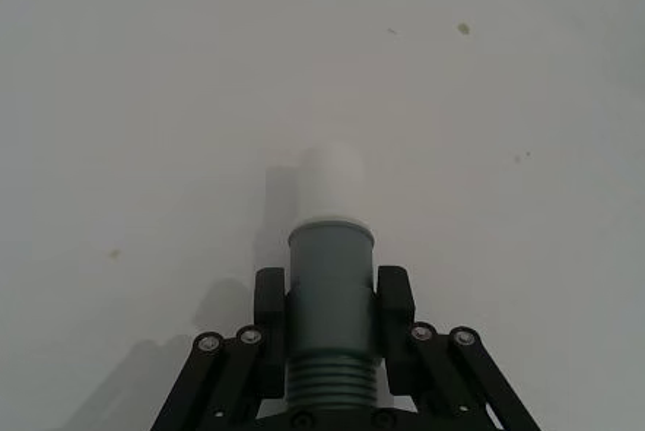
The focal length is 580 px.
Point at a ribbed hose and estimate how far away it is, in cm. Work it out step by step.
Position in the image: (323, 379)
Endpoints: (288, 380), (375, 380)
Size in pixels = 375 - 288 = 87 px
True size ≈ 2.2 cm
Depth = focal length × true size / size in pixels = 580 × 2.2 / 87 = 14.7 cm
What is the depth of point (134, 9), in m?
0.174
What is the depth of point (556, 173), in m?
0.180
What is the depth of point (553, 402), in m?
0.146
